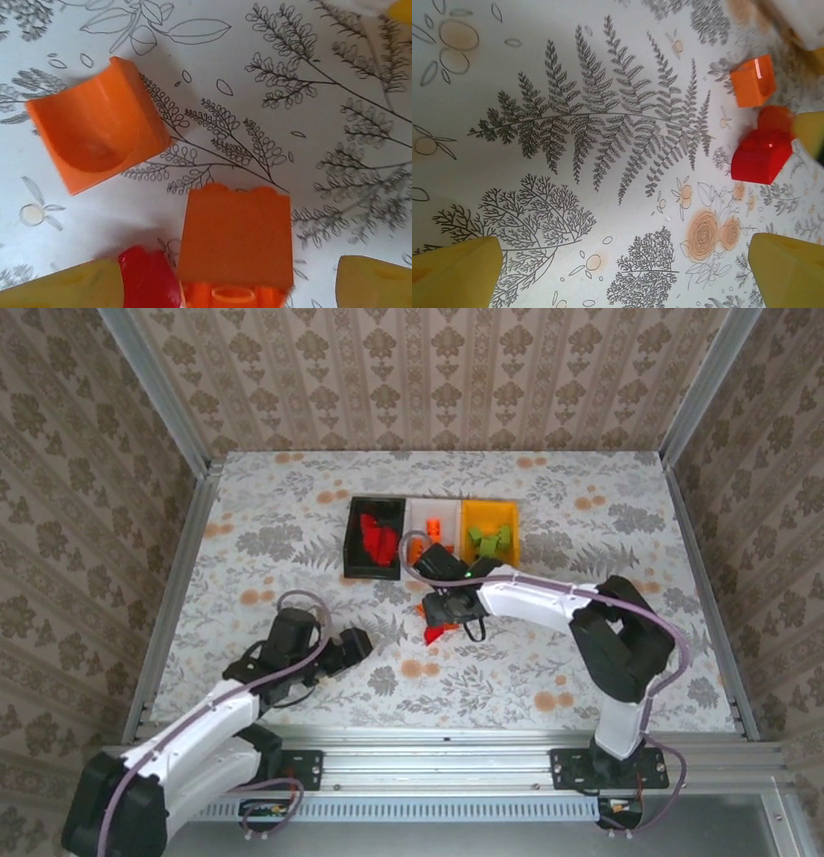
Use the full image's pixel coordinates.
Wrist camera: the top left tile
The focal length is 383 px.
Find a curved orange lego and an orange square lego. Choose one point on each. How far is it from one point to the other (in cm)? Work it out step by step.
Curved orange lego: pixel (100, 136), depth ≈ 12.2 cm
Orange square lego: pixel (235, 248), depth ≈ 10.8 cm
Difference in the image plane ≈ 5.4 cm
Depth difference = 12.2 - 10.8 = 1.4 cm
Distance = √(difference in the image plane² + depth difference²) = √(5.4² + 1.4²) = 5.6 cm
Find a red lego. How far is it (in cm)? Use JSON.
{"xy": [144, 301], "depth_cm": 11.4}
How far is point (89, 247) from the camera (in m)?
0.134
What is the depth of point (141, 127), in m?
0.111
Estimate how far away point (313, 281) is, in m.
0.132
